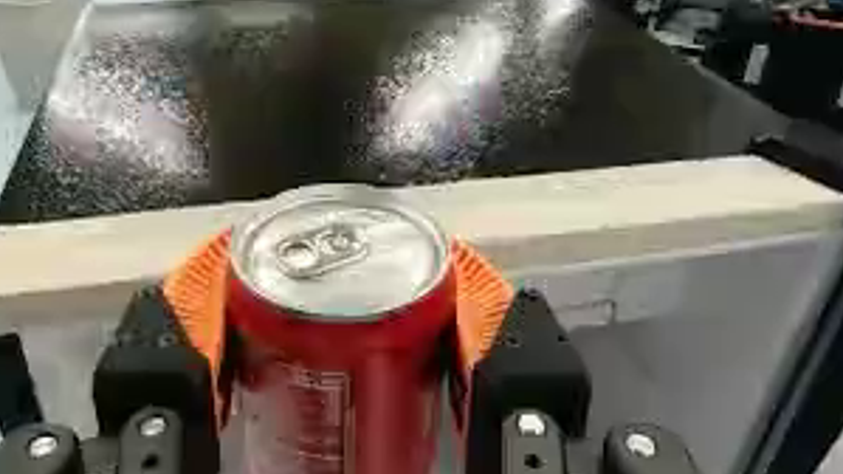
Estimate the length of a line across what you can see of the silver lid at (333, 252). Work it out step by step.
Physical span ≈ 5.2 cm
Opposite edges: (232, 252), (446, 252)
Apparent span = 446 - 232 = 214 px
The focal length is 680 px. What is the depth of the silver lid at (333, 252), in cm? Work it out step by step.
Depth = focal length * physical span / apparent span = 680 * 5.2 / 214 = 16.5 cm
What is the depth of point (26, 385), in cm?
30.3
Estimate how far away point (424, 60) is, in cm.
50.7
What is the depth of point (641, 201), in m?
0.343
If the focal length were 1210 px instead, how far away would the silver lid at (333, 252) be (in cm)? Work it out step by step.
Depth = focal length * physical span / apparent span = 1210 * 5.2 / 214 = 29.4 cm
